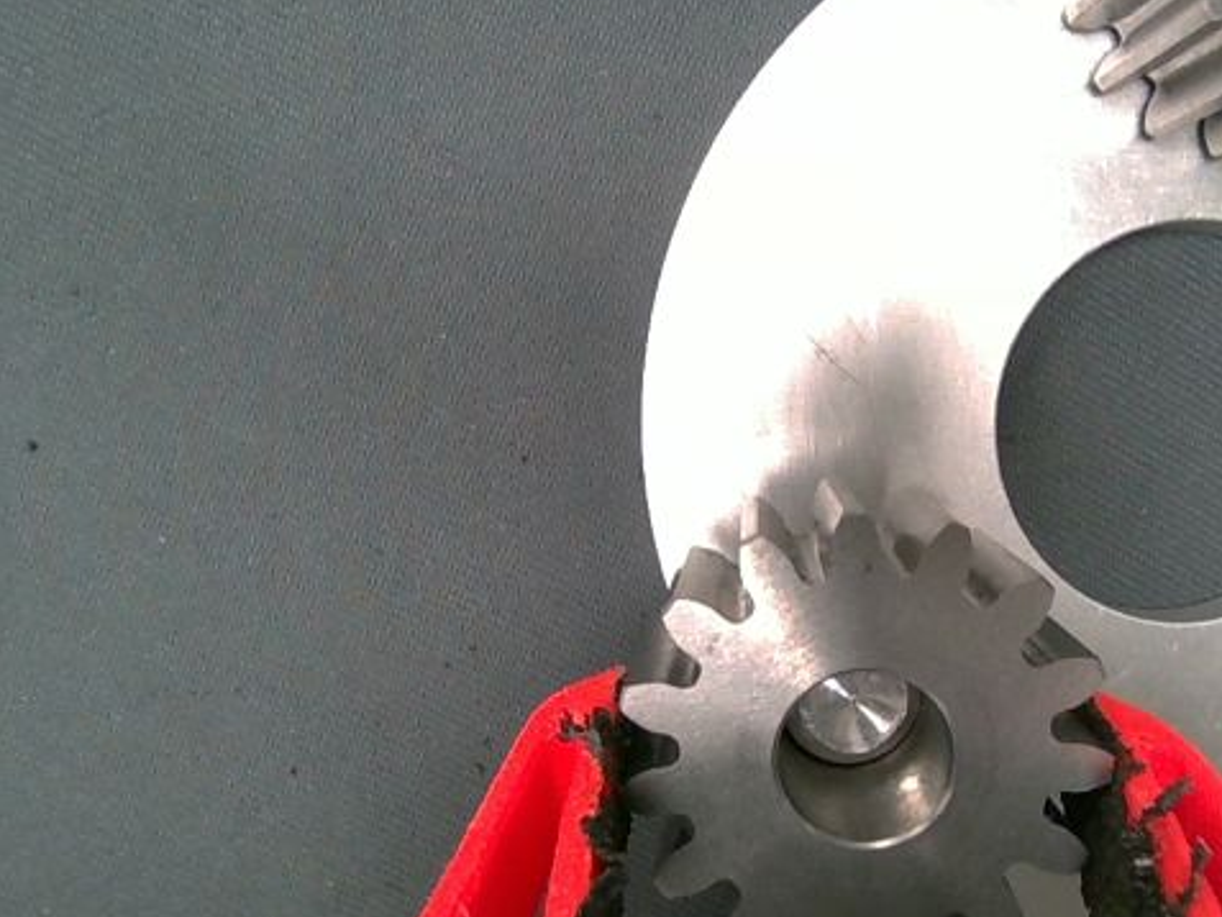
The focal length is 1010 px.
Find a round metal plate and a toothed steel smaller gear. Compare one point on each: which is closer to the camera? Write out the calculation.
Round metal plate: at (918, 165), depth ~ 12.2 cm
Toothed steel smaller gear: at (854, 697), depth ~ 9.5 cm
Comparison: 9.5 < 12.2
Closer: toothed steel smaller gear
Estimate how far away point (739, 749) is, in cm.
8.3
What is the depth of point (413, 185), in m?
0.124
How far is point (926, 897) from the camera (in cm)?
8.4
